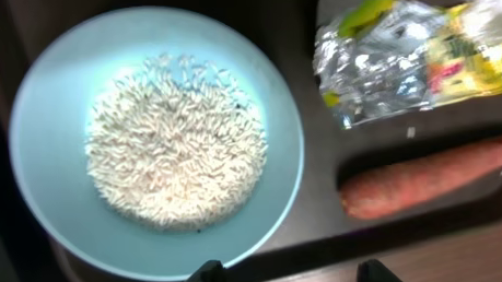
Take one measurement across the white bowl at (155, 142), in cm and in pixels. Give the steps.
Real size ≈ 11.8 cm
Edge pixels: (19, 183), (293, 102)
Size in the image = √((293 − 19)² + (183 − 102)²) = 286 px
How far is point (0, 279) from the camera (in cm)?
16.9
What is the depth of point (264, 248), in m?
0.221
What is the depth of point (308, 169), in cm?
21.3
